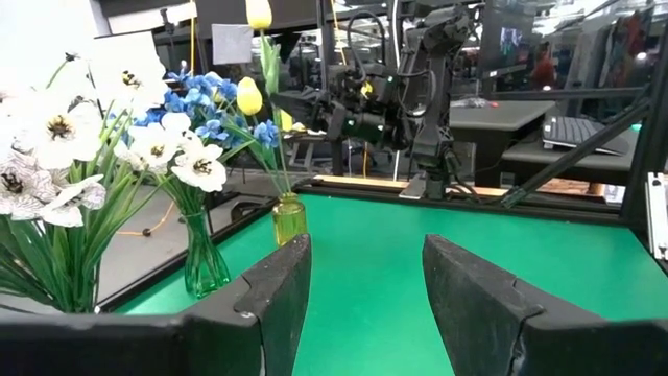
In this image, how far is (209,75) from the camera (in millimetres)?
483

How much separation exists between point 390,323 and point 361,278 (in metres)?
0.11

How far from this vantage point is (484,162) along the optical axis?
1.01 m

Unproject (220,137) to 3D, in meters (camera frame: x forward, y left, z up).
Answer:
(0.402, 0.139, 0.064)

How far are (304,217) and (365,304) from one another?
0.762ft

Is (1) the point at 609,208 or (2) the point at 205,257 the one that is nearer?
(2) the point at 205,257

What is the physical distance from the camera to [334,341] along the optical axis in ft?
1.38

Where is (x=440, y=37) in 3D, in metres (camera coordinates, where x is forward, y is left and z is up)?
(0.630, -0.195, 0.290)

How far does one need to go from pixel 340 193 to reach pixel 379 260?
1.117 ft

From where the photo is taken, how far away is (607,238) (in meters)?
0.60

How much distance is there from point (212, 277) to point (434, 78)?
539 millimetres

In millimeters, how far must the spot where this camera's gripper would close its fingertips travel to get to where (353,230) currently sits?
597

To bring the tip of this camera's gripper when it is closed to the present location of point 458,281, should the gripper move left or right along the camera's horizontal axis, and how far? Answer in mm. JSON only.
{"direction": "right", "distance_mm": 19}

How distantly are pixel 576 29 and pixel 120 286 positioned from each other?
12.042 feet

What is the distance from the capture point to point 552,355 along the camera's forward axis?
0.05m

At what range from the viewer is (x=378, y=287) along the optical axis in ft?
1.69

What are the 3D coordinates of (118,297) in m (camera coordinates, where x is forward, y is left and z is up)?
(0.506, 0.331, -0.160)

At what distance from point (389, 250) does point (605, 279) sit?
32.7cm

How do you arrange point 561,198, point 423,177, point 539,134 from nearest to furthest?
1. point 561,198
2. point 423,177
3. point 539,134

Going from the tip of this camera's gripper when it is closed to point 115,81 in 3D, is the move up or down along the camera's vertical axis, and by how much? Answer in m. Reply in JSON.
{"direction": "up", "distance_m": 0.087}

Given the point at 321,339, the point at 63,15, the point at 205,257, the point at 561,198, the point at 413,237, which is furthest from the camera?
the point at 63,15

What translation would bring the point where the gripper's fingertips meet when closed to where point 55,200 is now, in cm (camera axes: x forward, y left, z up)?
(7.0, 16.1, 1.4)

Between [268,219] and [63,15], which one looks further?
[63,15]

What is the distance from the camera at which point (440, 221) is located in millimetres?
714

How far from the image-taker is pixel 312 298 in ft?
1.64

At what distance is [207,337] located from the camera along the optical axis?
4.0cm

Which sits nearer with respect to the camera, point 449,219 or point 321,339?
point 321,339
